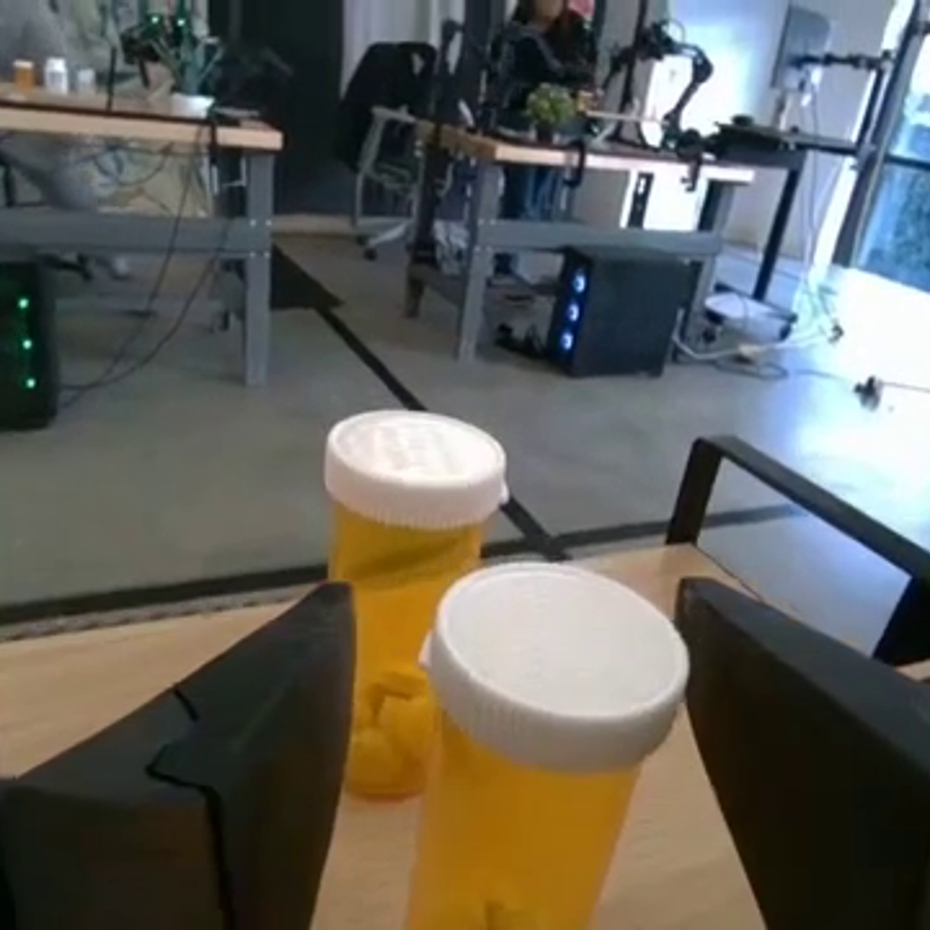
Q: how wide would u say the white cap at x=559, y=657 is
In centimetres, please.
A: 2.5
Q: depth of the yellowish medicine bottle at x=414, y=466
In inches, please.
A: 4.6
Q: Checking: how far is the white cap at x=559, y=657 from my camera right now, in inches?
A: 3.3
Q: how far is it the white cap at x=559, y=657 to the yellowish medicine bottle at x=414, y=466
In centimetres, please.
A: 4.2
